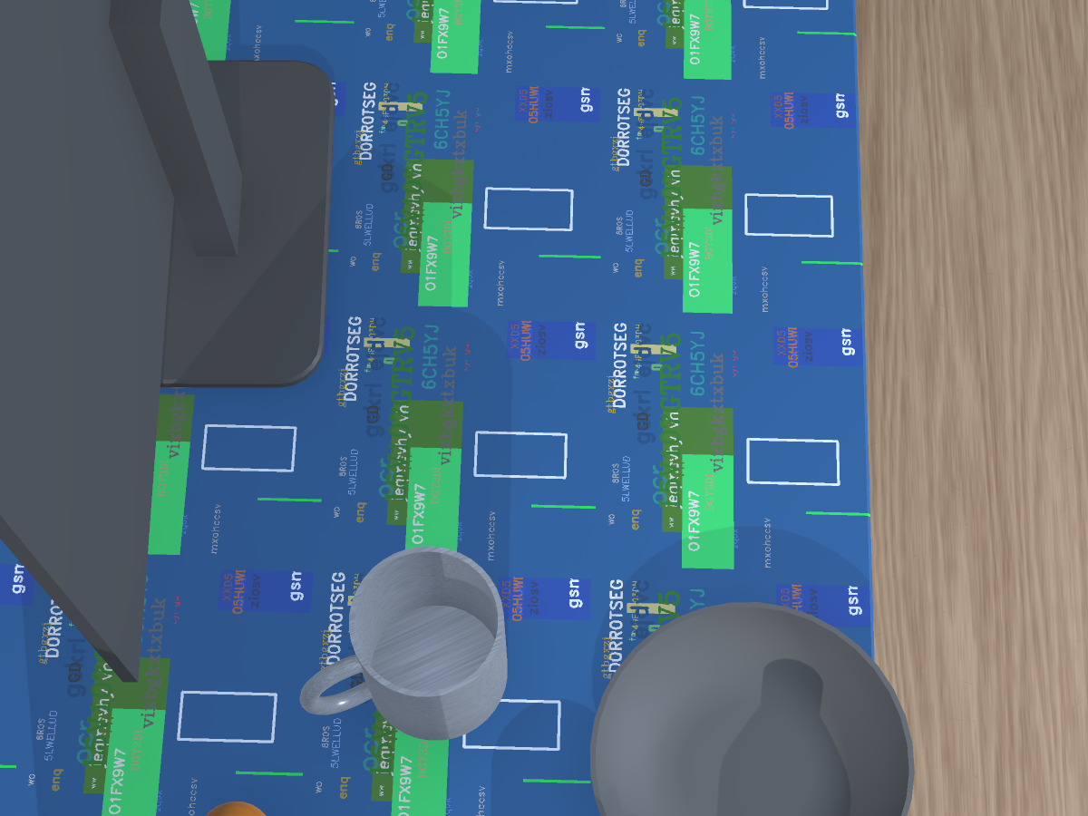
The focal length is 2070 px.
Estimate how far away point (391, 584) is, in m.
1.123
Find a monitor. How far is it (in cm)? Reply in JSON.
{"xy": [102, 264], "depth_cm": 100.2}
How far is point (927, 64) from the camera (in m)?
2.126
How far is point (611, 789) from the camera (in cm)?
113.3
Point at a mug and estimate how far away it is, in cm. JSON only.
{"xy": [422, 646], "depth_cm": 118.3}
